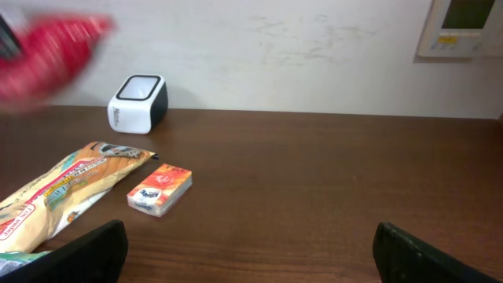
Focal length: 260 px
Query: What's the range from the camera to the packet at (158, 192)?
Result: I'd estimate 0.329 meters.
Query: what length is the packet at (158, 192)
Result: Somewhere around 0.077 meters.
